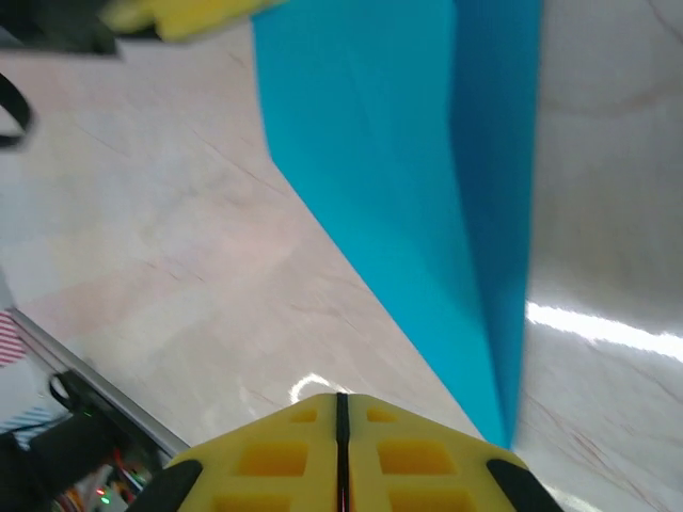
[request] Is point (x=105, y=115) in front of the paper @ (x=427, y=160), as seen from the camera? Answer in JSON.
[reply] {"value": false}
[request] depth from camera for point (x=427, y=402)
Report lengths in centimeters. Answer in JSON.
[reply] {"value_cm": 15.0}
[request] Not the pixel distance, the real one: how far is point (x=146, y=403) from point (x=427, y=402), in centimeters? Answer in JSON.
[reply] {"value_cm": 28.8}
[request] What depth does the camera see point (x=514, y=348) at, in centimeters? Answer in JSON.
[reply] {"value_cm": 12.1}
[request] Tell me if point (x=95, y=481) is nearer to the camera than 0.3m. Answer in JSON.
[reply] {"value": false}
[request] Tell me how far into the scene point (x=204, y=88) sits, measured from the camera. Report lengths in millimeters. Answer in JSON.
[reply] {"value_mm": 172}
